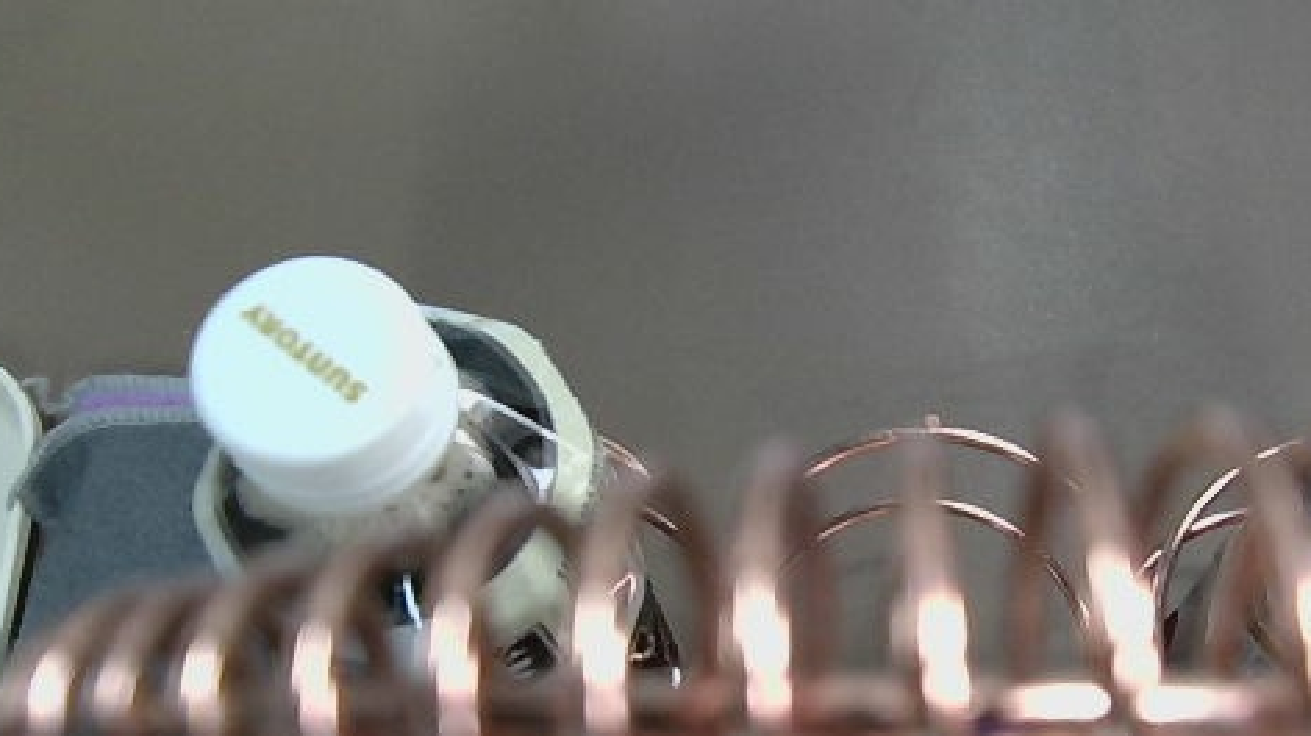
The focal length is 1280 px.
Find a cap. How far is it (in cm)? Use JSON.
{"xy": [326, 379], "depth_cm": 16.4}
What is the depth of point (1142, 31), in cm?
41.9
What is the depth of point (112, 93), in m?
0.416
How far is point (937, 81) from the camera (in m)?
0.415
